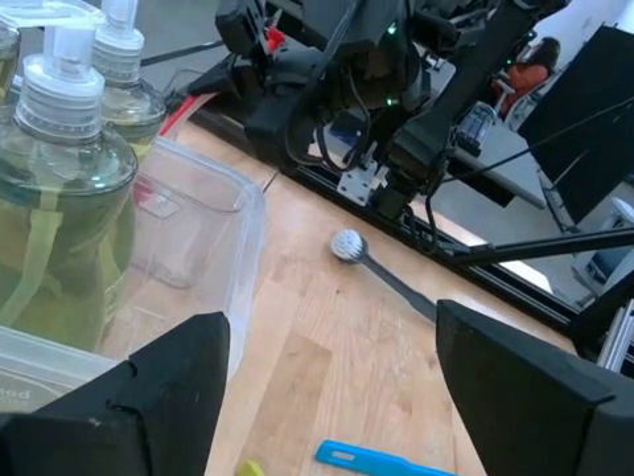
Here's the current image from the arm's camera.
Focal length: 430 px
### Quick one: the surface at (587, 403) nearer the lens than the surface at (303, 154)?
yes

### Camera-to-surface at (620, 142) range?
about 400.1 cm

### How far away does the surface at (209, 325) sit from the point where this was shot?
about 9.0 cm

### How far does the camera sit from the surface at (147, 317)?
about 35.4 cm

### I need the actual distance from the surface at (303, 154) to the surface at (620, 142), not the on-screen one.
about 460.2 cm

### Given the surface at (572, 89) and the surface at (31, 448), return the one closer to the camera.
the surface at (31, 448)

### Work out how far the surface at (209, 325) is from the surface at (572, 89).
about 578.4 cm

